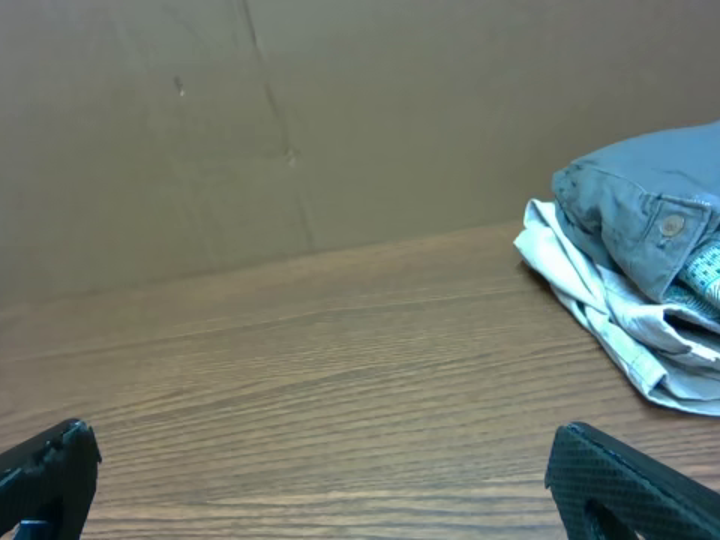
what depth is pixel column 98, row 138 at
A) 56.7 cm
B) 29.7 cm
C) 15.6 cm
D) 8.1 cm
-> A) 56.7 cm
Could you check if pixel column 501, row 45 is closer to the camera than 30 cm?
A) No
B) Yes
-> A) No
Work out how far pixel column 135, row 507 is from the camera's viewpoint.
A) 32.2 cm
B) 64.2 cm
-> A) 32.2 cm
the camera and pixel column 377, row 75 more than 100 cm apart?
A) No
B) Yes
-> A) No
